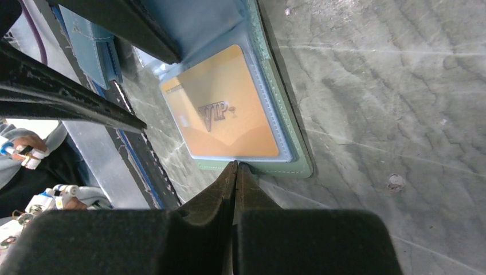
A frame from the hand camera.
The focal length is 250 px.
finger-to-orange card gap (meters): 0.046
